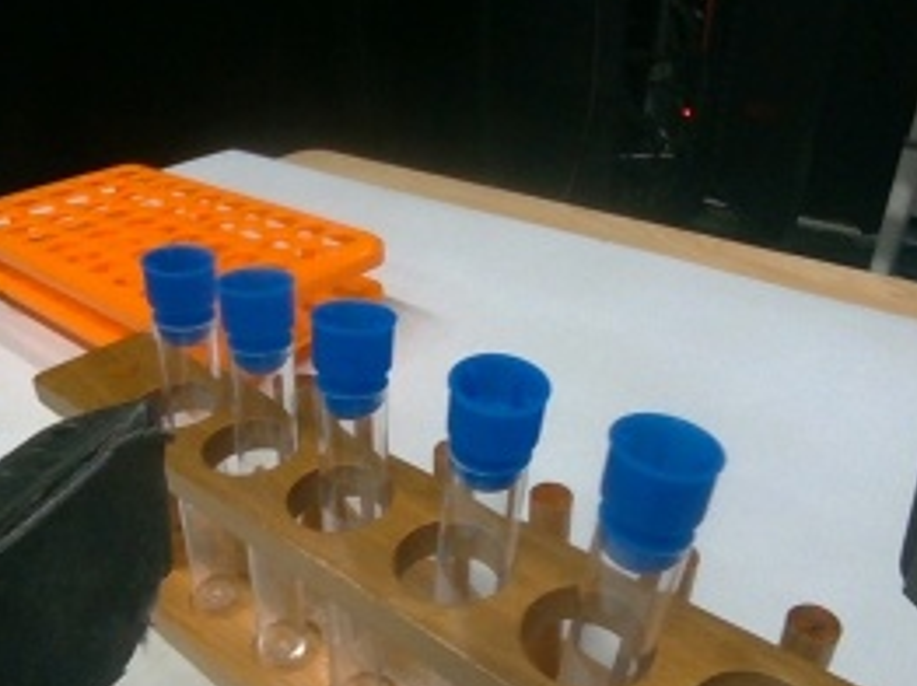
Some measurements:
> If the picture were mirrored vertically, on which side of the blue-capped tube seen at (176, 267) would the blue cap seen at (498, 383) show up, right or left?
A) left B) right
B) right
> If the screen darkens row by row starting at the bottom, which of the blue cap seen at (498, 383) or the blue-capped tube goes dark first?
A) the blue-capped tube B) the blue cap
B) the blue cap
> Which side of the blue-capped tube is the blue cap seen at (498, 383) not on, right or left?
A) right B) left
B) left
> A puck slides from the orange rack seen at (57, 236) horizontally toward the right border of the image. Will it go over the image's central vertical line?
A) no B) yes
B) yes
